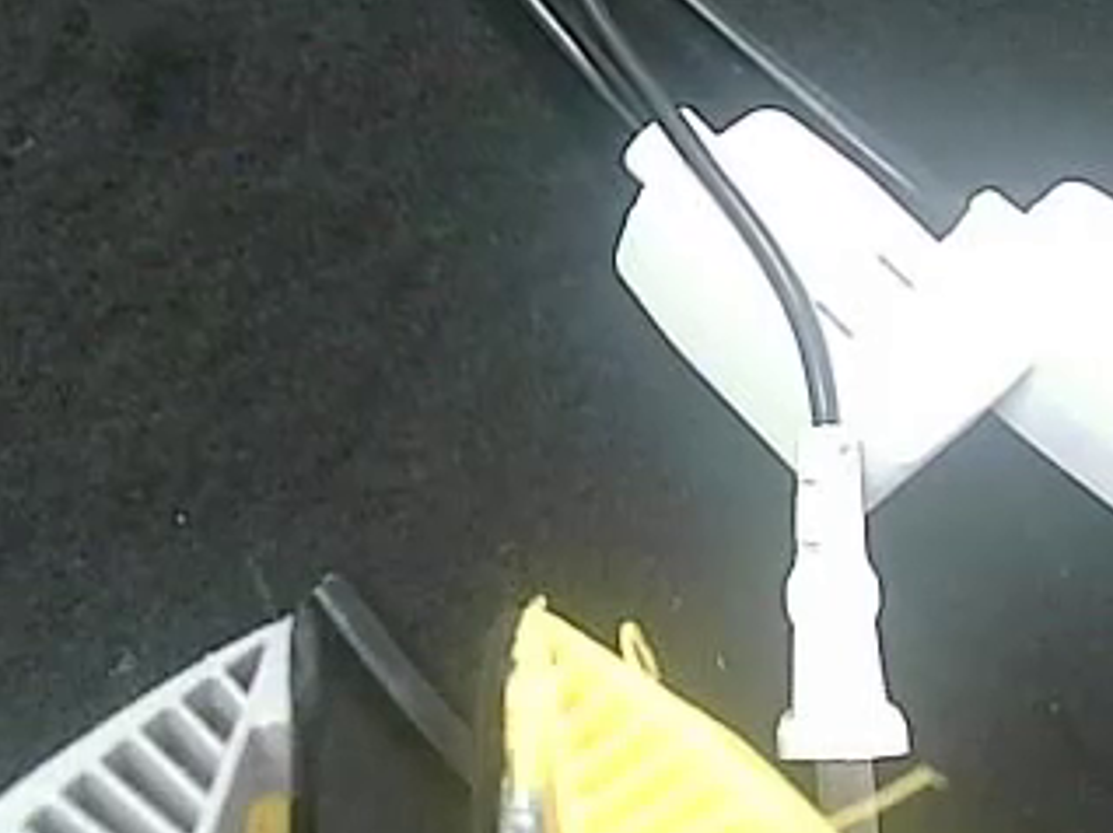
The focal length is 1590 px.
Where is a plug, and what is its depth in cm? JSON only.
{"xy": [838, 715], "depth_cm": 17.1}
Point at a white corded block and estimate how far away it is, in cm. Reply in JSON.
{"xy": [1065, 313], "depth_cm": 20.2}
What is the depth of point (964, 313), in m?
0.20
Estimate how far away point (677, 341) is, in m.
0.21
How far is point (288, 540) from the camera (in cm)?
18.9
